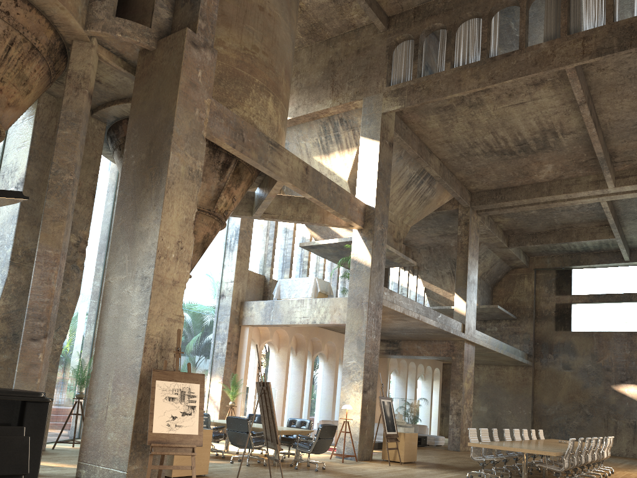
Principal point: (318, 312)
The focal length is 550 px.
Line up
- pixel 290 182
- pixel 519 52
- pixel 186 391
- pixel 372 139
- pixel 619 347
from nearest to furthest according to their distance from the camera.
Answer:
1. pixel 186 391
2. pixel 290 182
3. pixel 519 52
4. pixel 372 139
5. pixel 619 347

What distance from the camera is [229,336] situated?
15903 millimetres

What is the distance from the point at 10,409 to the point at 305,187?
37.2ft

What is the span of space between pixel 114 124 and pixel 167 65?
10.7 ft

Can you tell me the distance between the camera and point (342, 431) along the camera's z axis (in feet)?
41.3

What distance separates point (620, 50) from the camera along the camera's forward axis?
437 inches

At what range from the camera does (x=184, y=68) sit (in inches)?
309

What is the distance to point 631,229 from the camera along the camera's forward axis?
22576 millimetres

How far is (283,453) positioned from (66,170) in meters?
6.99

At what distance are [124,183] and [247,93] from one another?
364 cm

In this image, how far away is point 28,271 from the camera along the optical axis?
9460 mm

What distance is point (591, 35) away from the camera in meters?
11.5

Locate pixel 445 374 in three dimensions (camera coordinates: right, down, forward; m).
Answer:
(6.74, 3.30, 29.11)

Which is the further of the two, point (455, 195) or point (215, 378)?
point (455, 195)

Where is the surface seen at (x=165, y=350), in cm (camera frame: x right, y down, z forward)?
(-209, 52, 747)

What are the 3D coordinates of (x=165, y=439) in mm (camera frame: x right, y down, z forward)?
(-1885, 1564, 6749)

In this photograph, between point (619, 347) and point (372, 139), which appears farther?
point (619, 347)

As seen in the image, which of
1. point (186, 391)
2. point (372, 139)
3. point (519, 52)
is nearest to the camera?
point (186, 391)

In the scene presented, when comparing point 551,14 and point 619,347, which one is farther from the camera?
point 619,347

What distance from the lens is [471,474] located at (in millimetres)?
11355

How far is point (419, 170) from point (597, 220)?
8.83 meters

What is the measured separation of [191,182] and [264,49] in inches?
178

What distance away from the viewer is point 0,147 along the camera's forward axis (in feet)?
112
